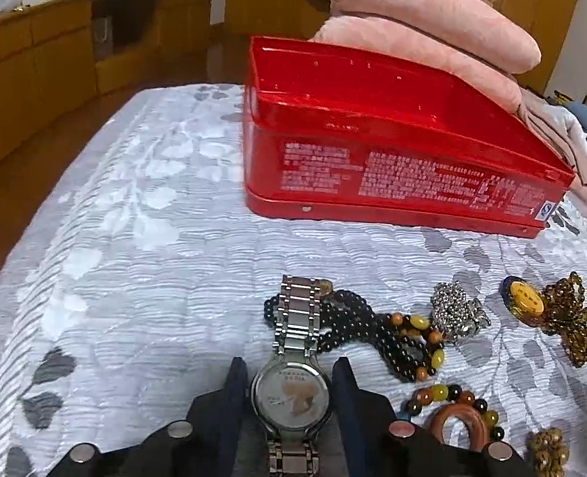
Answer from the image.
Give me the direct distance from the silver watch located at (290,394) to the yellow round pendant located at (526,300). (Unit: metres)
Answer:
0.159
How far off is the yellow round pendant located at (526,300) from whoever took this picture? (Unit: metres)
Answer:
0.165
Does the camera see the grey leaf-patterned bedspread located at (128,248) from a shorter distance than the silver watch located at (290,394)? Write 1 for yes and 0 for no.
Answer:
0
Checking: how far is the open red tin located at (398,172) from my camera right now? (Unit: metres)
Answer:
0.175
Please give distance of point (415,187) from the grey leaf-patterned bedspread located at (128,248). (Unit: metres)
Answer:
0.161
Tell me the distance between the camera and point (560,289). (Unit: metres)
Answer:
0.172
